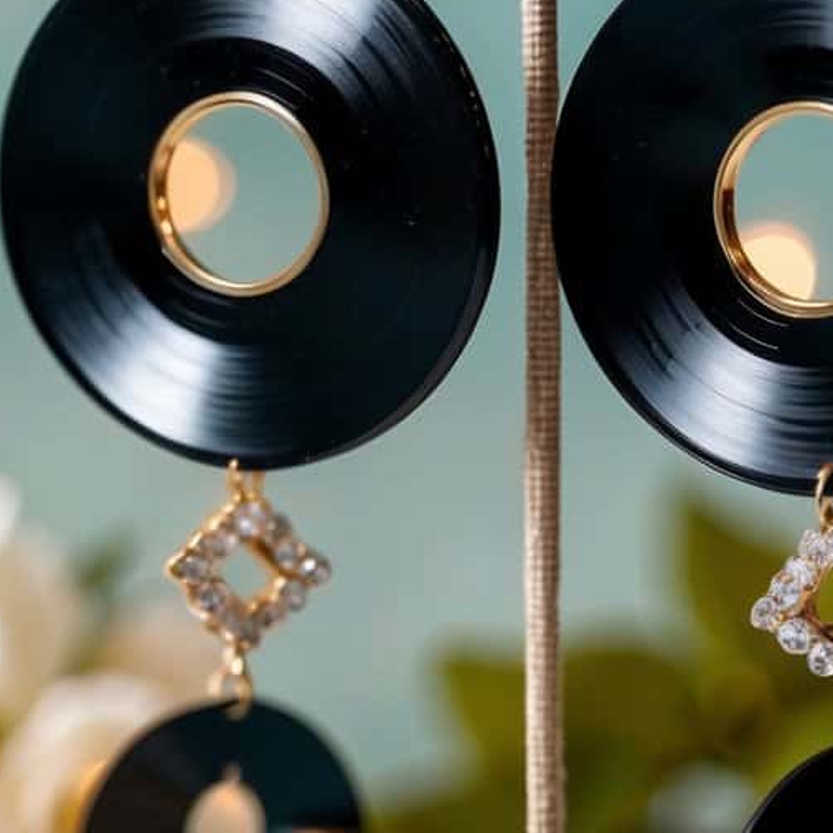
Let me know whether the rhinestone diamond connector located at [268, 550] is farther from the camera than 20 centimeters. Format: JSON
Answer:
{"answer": true}
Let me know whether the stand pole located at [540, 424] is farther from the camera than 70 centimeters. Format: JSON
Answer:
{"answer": false}
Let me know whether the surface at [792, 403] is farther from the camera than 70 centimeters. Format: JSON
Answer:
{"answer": false}
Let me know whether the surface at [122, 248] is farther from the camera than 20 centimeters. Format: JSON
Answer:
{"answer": true}
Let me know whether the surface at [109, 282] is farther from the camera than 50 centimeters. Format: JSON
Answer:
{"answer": false}
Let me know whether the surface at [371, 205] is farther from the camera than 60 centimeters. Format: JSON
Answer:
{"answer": false}
